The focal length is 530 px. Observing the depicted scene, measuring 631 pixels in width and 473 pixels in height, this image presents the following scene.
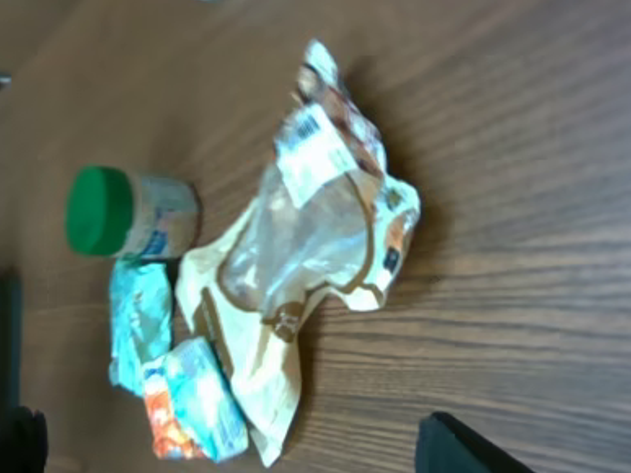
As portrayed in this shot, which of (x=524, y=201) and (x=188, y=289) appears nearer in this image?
(x=524, y=201)

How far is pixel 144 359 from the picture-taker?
0.401 meters

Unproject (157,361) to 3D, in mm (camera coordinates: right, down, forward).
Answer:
(-115, 91, 372)

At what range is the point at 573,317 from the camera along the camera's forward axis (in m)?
0.237

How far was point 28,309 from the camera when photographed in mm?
638

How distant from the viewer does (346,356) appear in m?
0.309

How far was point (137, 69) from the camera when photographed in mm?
507

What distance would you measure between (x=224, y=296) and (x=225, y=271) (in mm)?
18

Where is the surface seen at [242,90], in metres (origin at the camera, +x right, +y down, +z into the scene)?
(-0.056, -0.110, 0.396)

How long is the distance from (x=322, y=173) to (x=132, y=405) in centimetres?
29.9

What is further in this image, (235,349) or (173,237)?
(173,237)

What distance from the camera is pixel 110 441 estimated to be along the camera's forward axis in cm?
47.2

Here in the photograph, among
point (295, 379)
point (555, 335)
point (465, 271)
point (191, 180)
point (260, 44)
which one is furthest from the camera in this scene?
point (191, 180)

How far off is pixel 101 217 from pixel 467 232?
0.234 m

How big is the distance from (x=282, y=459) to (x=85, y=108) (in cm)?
45.3

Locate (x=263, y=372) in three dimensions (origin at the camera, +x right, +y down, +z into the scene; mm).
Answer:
(-31, 79, 306)

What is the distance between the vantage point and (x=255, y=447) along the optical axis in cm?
34.8

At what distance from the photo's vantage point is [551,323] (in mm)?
242

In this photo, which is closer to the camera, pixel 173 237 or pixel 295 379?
pixel 295 379

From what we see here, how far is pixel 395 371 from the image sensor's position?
0.288 m

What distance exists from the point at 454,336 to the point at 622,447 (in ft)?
0.255

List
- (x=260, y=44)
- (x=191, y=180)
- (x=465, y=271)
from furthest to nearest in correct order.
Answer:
(x=191, y=180), (x=260, y=44), (x=465, y=271)

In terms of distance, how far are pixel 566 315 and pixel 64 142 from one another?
22.65 inches
